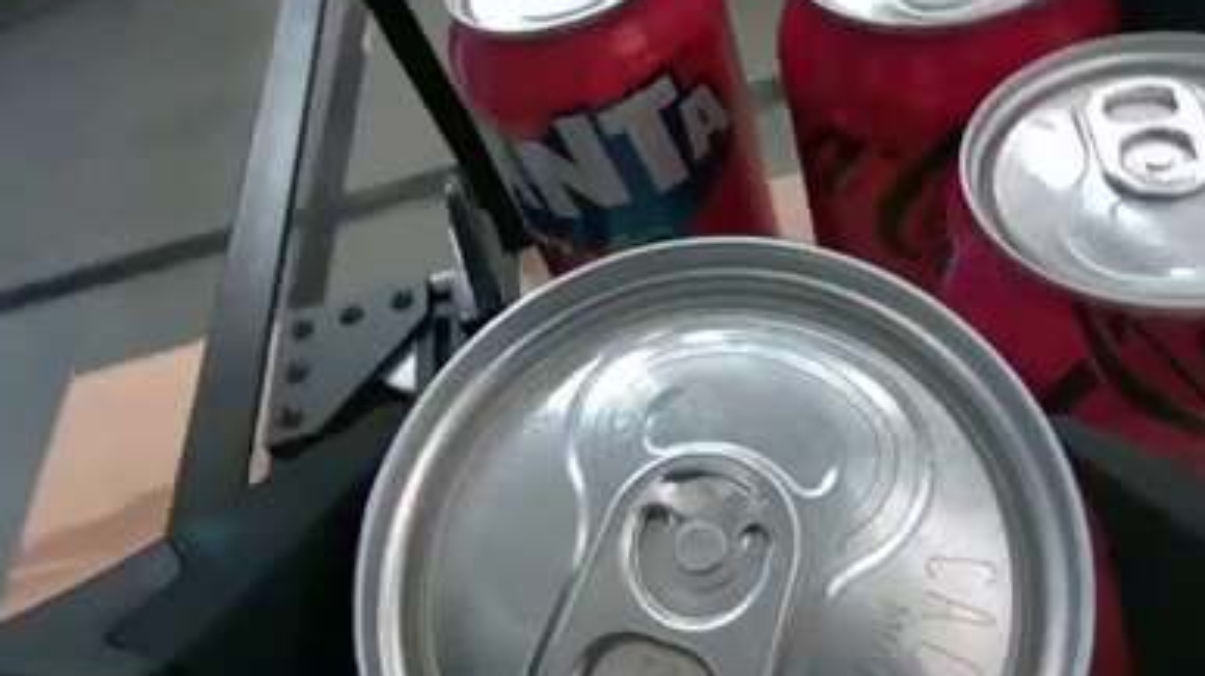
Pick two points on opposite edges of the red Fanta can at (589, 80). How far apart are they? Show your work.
Real size ≈ 5.9 cm
Edges: (471, 107), (736, 48)
Apparent size = √((736 - 471)² + (107 - 48)²) = 271 px
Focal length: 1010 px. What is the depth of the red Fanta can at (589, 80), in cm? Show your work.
Depth = focal length × real size / apparent size = 1010 × 5.9 / 271 = 22.0 cm
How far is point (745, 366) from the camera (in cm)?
8.4
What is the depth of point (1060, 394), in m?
0.137
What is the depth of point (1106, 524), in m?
0.088
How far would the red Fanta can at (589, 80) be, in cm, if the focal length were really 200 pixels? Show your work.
Depth = focal length × real size / apparent size = 200 × 5.9 / 271 = 4.4 cm
